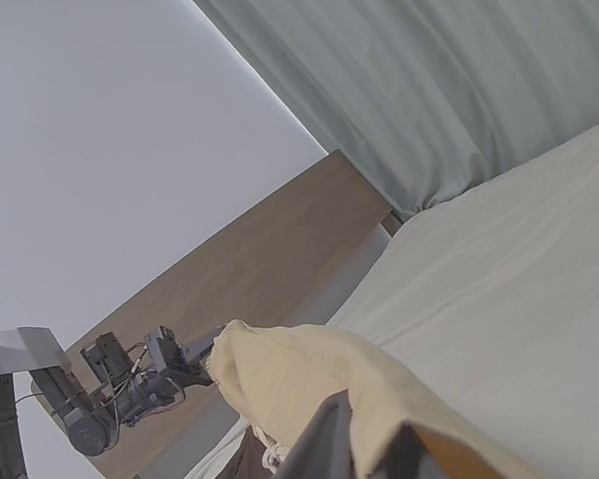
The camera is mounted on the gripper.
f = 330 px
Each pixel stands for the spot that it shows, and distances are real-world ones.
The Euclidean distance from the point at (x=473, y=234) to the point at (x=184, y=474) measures 1.09 meters.
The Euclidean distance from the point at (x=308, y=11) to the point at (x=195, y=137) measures 0.71 meters.
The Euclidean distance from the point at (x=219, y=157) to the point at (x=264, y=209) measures 0.32 meters.
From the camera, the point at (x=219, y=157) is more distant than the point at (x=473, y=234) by 0.55 meters.
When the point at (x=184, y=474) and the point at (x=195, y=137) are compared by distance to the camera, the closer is the point at (x=184, y=474).
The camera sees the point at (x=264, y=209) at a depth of 1.28 meters.
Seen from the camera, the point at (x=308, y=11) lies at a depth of 1.20 meters.
